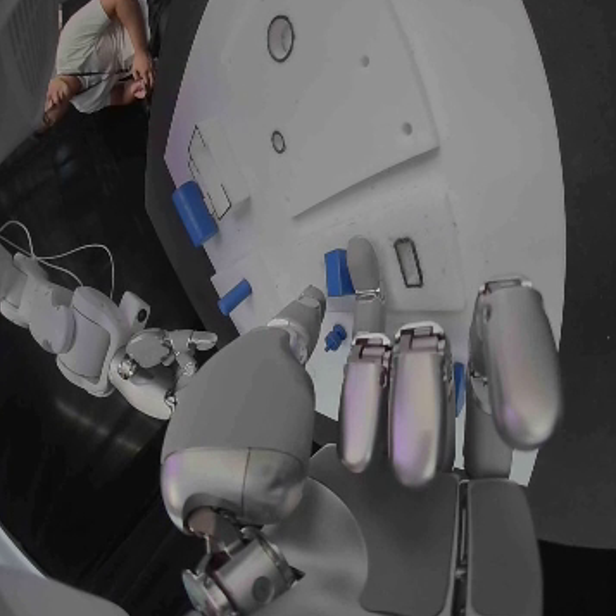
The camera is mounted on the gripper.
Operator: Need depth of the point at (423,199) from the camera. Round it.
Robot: 10 centimetres.
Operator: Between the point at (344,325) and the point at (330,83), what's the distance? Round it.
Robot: 14 centimetres.
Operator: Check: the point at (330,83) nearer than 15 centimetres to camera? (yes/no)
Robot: Yes.
